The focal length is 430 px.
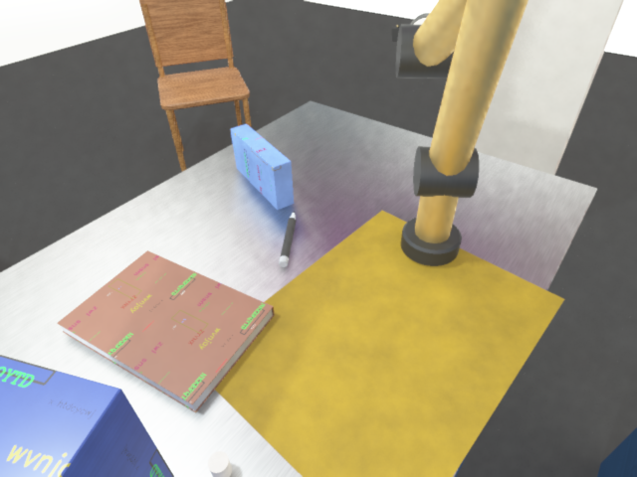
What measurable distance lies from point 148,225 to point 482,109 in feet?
1.927

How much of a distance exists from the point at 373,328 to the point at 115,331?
35.0 cm

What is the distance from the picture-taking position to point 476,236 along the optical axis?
747 millimetres

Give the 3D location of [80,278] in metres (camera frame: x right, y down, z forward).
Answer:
(-0.379, 0.064, 0.688)

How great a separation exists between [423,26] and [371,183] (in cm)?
36.2

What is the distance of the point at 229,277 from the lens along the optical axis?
683 mm

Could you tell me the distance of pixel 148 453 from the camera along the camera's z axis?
27.2cm

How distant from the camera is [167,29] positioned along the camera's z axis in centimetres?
224.3

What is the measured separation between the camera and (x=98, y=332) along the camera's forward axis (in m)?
0.582

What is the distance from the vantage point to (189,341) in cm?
56.9

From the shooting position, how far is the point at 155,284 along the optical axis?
25.45 inches

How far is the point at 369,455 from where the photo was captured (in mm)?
475

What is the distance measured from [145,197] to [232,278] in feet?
0.996

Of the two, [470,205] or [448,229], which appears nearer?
[448,229]

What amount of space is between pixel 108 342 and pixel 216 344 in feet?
0.469

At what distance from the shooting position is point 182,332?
0.580 meters

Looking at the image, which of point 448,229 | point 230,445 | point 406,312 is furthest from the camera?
point 448,229

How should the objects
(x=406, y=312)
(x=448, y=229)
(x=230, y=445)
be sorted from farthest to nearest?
(x=448, y=229) > (x=406, y=312) > (x=230, y=445)

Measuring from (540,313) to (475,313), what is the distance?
3.66 inches

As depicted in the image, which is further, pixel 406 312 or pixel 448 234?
pixel 448 234

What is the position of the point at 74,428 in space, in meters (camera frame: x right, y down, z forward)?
(-0.122, 0.095, 0.216)

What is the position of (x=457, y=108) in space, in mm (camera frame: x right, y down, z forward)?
(161, -151, 502)

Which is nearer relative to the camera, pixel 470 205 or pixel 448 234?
pixel 448 234
